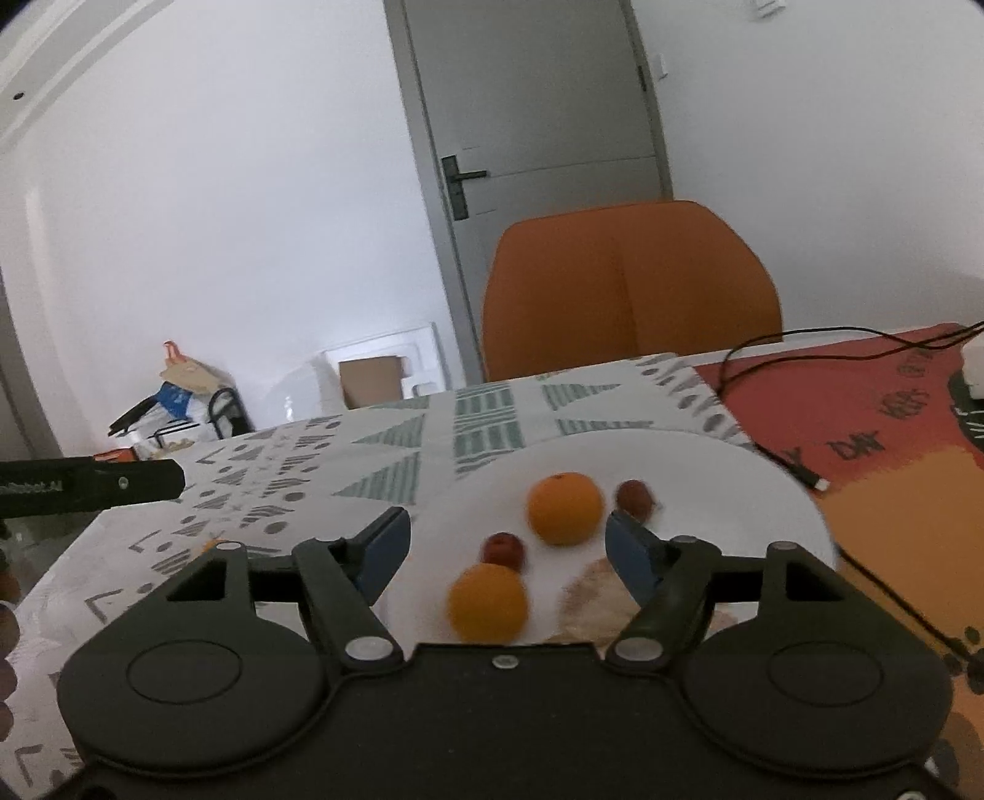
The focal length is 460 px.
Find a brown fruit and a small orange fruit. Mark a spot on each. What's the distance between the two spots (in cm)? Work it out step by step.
Brown fruit: at (503, 548), depth ~ 22.7 cm
Small orange fruit: at (565, 506), depth ~ 23.5 cm
Difference in the image plane ~ 3.8 cm
Depth difference = 23.5 - 22.7 = 0.8 cm
Total distance = sqrt(difference in the image plane**2 + depth difference**2) = sqrt(3.8**2 + 0.8**2) = 3.9 cm
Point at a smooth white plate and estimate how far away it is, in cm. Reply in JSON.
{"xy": [719, 493], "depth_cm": 22.8}
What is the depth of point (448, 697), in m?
0.047
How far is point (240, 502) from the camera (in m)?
0.356
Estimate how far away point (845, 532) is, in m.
0.204
